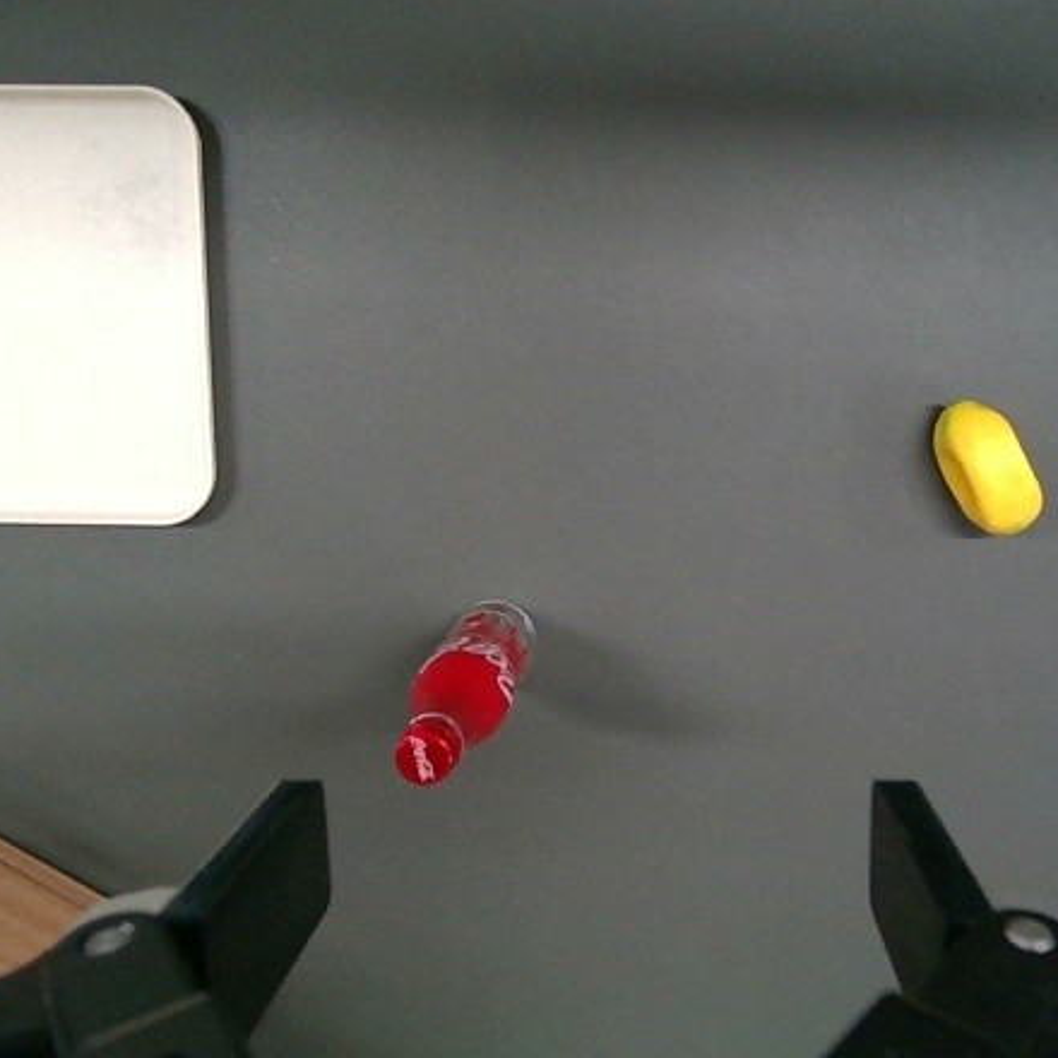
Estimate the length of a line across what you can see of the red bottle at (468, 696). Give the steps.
True size ~ 5.0 cm
Edges: (419, 672), (505, 715)
Size in the image = sqrt((505 - 419)**2 + (715 - 672)**2) = 96 px
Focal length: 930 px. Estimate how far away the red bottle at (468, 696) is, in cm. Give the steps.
Depth = focal length * true size / size in the image = 930 * 5.0 / 96 = 48.4 cm
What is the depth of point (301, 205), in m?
0.571
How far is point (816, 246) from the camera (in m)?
0.574
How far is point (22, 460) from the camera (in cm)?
59.1
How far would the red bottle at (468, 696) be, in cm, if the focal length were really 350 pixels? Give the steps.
Depth = focal length * true size / size in the image = 350 * 5.0 / 96 = 18.2 cm
